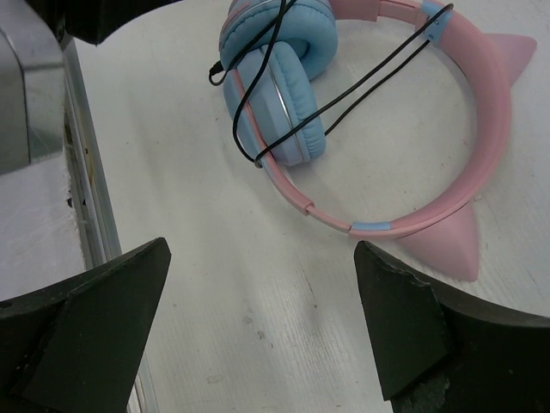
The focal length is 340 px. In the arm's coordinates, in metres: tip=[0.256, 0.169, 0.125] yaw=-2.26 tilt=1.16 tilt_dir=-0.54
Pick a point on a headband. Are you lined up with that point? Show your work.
Headband: at (490, 111)
Where the gripper would land if lowered straight down: (313, 268)
Offset right in the picture ≈ 0.120 m
Offset up in the picture ≈ 0.093 m
Picture right, in the arm's axes = (cos(yaw), sin(yaw)) = (cos(-2.26), sin(-2.26)) = (-0.636, -0.772)
Picture up, in the arm's axes = (-sin(yaw), cos(yaw)) = (0.772, -0.636)
Move = offset right * picture right + offset up * picture up = 0.120 * (-0.636, -0.772) + 0.093 * (0.772, -0.636) = (-0.005, -0.152) m
Target = tip + move = (0.256, 0.169) + (-0.005, -0.152) = (0.251, 0.017) m
Length of the move = sqrt((-0.005)^2 + (-0.152)^2) = 0.152 m
Lined up (within 0.02 m)? 0.152 >= 0.02, so no
